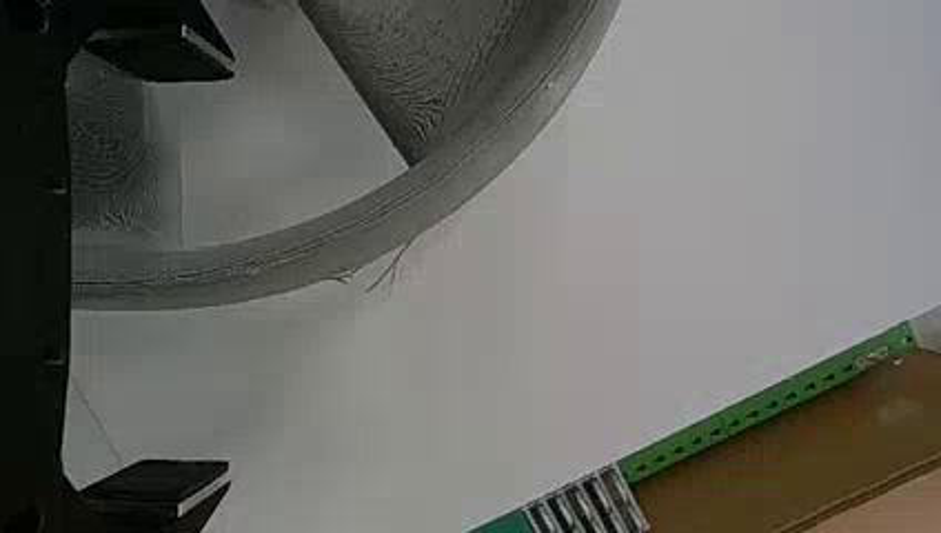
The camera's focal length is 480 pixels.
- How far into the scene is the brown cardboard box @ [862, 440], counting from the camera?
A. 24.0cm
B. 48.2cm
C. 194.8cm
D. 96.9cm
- D
